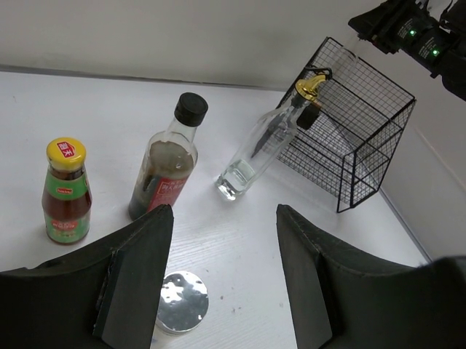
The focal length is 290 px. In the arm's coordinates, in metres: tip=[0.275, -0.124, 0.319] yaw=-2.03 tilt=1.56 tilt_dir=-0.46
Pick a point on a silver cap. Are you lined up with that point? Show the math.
Silver cap: at (183, 305)
Spot straight below the gripper: (134, 326)
Gap right in the image: about 0.025 m
Gap up in the image: about -0.006 m, ignoring height (the point only appears above the landing spot because of the viewpoint)
Image right, in the arm's axes = (cos(yaw), sin(yaw)) = (cos(-2.03), sin(-2.03)) = (-0.443, -0.896)
Image up, in the arm's axes = (-sin(yaw), cos(yaw)) = (0.896, -0.443)
Move = gap right * image right + gap up * image up = 0.025 * (-0.443, -0.896) + (-0.006) * (0.896, -0.443) = (-0.016, -0.020) m
Target = tip + move = (0.275, -0.124) + (-0.016, -0.020) = (0.259, -0.144) m
Length of the move = sqrt((-0.016)^2 + (-0.020)^2) = 0.026 m
Lined up (within 0.02 m)? 0.026 >= 0.02, so no
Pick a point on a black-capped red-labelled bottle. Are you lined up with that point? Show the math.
Black-capped red-labelled bottle: at (170, 156)
Spot straight below the gripper: (134, 326)
Gap right in the image: about -0.016 m, ignoring height (the point only appears right of the landing spot because of the viewpoint)
Gap up in the image: about 0.147 m
Image right, in the arm's axes = (cos(yaw), sin(yaw)) = (cos(-2.03), sin(-2.03)) = (-0.443, -0.896)
Image up, in the arm's axes = (-sin(yaw), cos(yaw)) = (0.896, -0.443)
Move = gap right * image right + gap up * image up = -0.016 * (-0.443, -0.896) + 0.147 * (0.896, -0.443) = (0.139, -0.051) m
Target = tip + move = (0.275, -0.124) + (0.139, -0.051) = (0.414, -0.175) m
Length of the move = sqrt(0.139^2 + (-0.051)^2) = 0.148 m
Lined up (within 0.02 m)? 0.148 >= 0.02, so no
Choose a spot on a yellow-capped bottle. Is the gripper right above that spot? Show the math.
Yellow-capped bottle: at (67, 199)
Spot straight below the gripper: (134, 326)
Gap right in the image: about -0.109 m
Gap up in the image: about 0.091 m
Image right, in the arm's axes = (cos(yaw), sin(yaw)) = (cos(-2.03), sin(-2.03)) = (-0.443, -0.896)
Image up, in the arm's axes = (-sin(yaw), cos(yaw)) = (0.896, -0.443)
Move = gap right * image right + gap up * image up = -0.109 * (-0.443, -0.896) + 0.091 * (0.896, -0.443) = (0.130, 0.057) m
Target = tip + move = (0.275, -0.124) + (0.130, 0.057) = (0.405, -0.067) m
Length of the move = sqrt(0.130^2 + 0.057^2) = 0.142 m
Lined up (within 0.02 m)? 0.142 >= 0.02, so no
